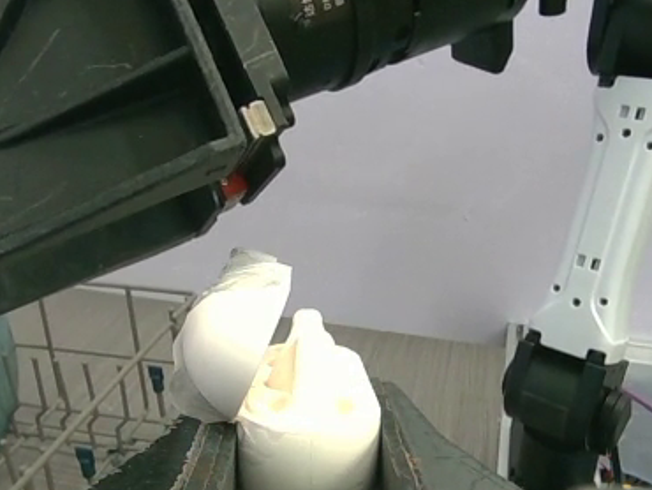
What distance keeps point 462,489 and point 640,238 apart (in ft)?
1.41

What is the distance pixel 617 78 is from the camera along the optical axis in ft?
1.53

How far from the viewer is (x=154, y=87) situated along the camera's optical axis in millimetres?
150

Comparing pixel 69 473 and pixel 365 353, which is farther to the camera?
pixel 365 353

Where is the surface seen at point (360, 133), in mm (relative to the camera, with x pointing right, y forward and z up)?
(38, 791, 124)

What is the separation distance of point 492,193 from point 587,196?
30.3cm

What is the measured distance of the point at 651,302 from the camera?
787 mm

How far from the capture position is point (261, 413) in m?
0.11

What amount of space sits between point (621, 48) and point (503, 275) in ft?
1.26

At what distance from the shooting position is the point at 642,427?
651mm

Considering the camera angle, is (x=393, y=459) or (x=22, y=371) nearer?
(x=393, y=459)

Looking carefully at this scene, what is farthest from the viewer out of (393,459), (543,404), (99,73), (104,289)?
(104,289)

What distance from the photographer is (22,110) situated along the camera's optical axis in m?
0.15

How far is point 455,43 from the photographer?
24.9cm

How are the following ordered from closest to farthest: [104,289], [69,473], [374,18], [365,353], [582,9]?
[374,18] → [69,473] → [582,9] → [365,353] → [104,289]

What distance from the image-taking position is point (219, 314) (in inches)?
4.24

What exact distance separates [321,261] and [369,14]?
2.161 ft

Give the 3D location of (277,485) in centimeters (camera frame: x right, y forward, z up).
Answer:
(-0.8, 10.4, -3.7)

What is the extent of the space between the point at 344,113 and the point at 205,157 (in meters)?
0.66

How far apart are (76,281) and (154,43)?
0.322 feet

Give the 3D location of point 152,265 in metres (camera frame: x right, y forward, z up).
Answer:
(-0.226, 0.902, -0.027)

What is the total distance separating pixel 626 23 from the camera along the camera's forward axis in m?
0.46

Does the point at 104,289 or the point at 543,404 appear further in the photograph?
the point at 104,289
